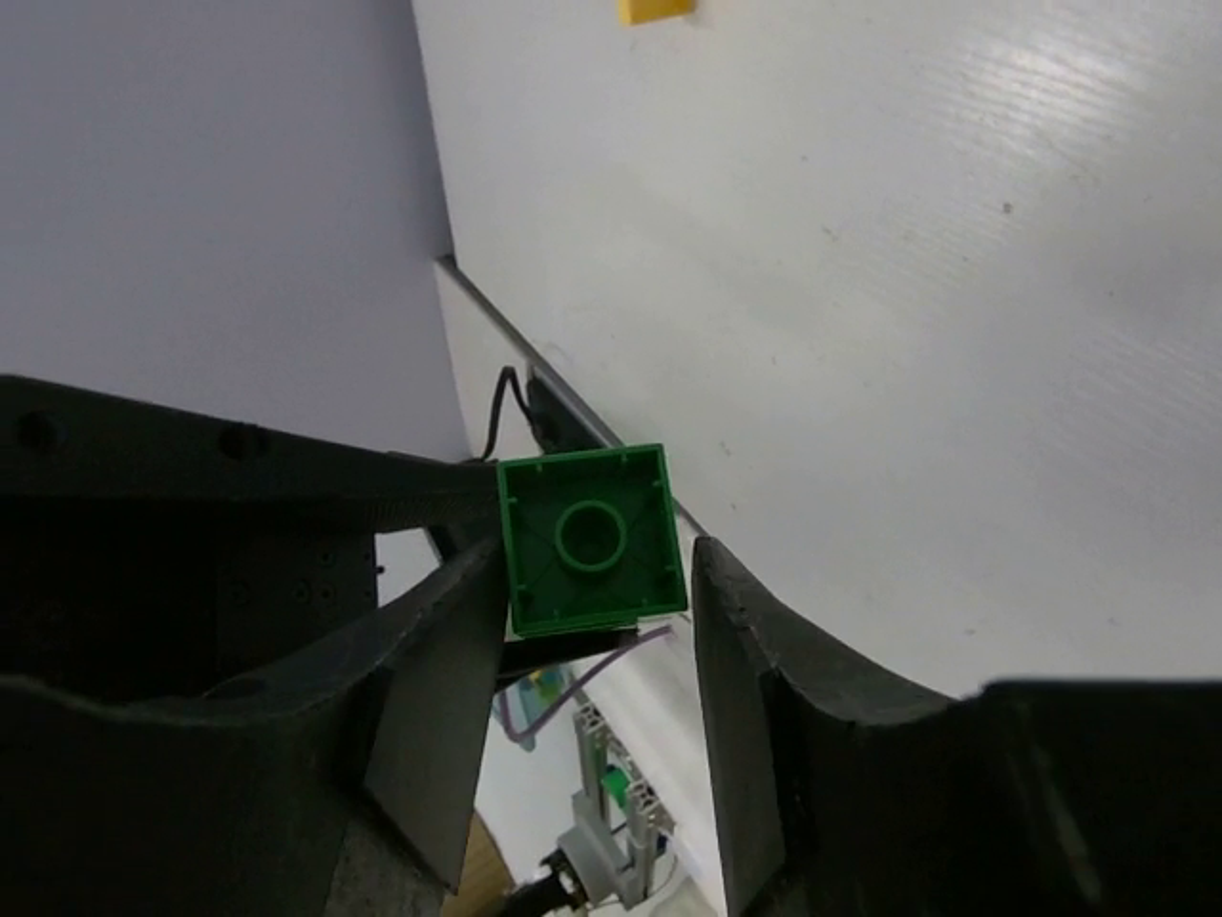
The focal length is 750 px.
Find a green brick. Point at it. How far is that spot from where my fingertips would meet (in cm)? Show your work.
Where the fingertips would meet: at (598, 547), depth ~ 14.9 cm
Green brick: at (587, 516), depth ~ 14.5 cm
Ahead = object depth - fingertip depth = 14.5 - 14.9 = -0.4 cm
Right of the fingertips ~ -0.2 cm
Down from the fingertips ~ -0.6 cm
Straight-line distance = sqrt(ahead**2 + right**2 + down**2) = sqrt((-0.4)**2 + (-0.2)**2 + (-0.6)**2) = 0.7 cm
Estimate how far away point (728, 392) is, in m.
0.402
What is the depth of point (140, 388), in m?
0.661
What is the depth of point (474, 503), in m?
0.165
